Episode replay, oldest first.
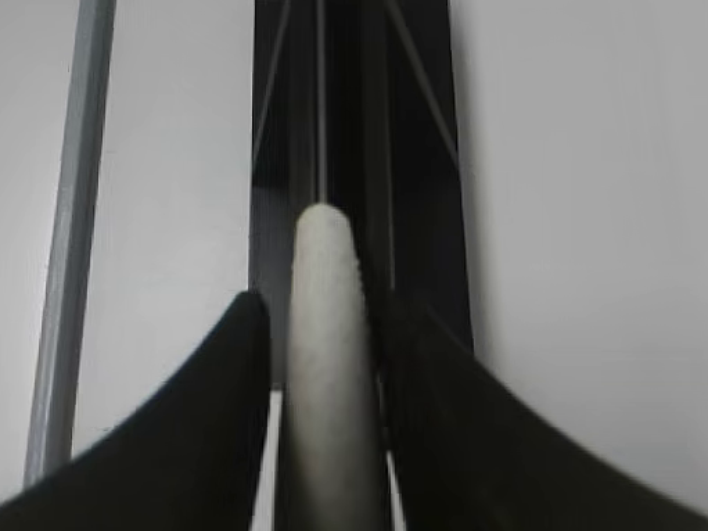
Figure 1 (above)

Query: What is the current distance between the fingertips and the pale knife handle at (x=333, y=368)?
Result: 24 mm
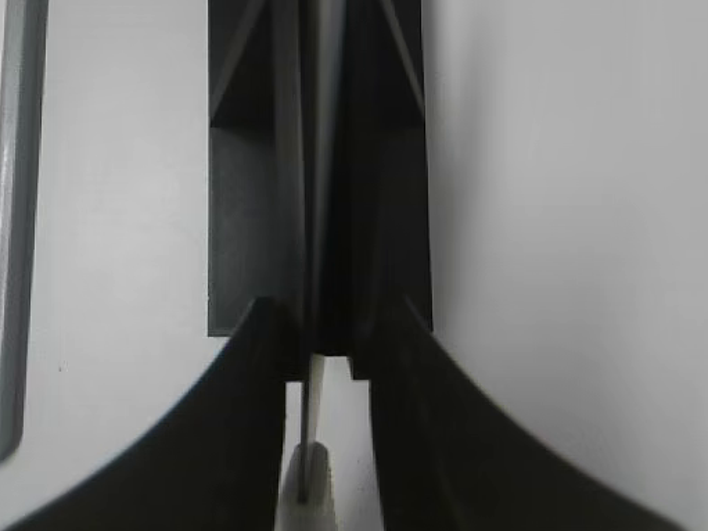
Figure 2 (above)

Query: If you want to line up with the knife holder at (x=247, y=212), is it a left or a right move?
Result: left
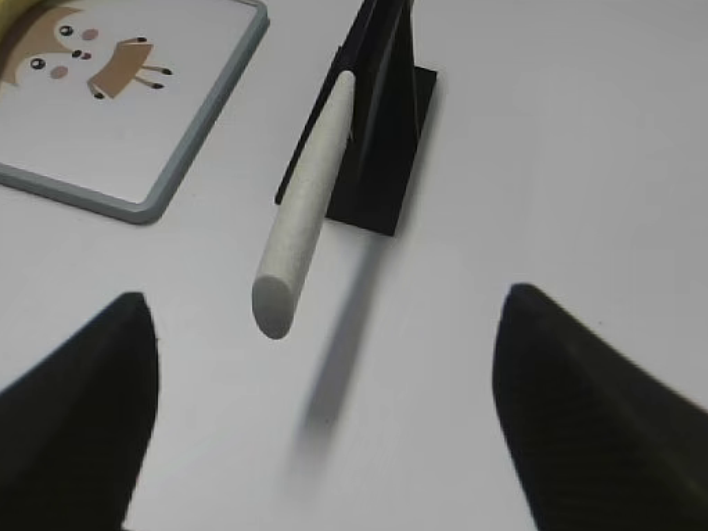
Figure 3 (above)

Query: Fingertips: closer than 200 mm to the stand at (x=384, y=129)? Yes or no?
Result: no
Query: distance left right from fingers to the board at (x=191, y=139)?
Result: left by 83 mm
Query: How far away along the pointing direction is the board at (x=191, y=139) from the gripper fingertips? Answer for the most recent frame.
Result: 315 mm
